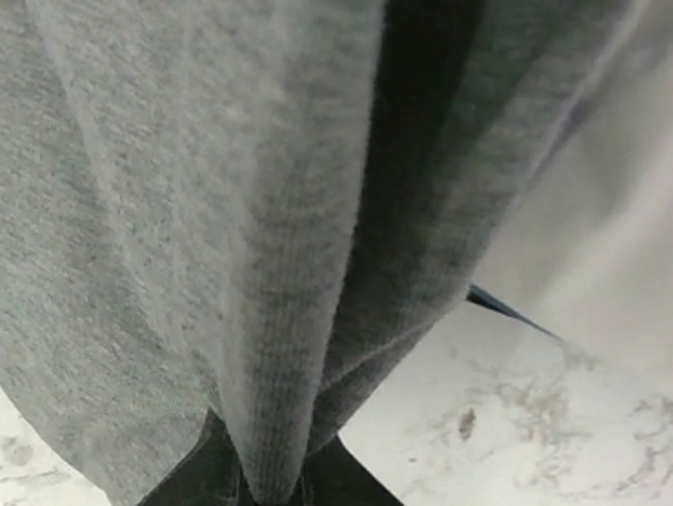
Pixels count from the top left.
| farther one between the surface at (222, 468) and the surface at (641, 295) | the surface at (641, 295) |
| foreground pick, the surface at (364, 432) vs the surface at (195, 450) | the surface at (195, 450) |
| the surface at (115, 192) depth estimate | 146 millimetres |
| depth to the surface at (501, 266) | 185 millimetres |
| sensor-to-surface at (15, 30) distance | 165 millimetres |
| line length the surface at (115, 192) to the surface at (501, 266) | 97 millimetres |
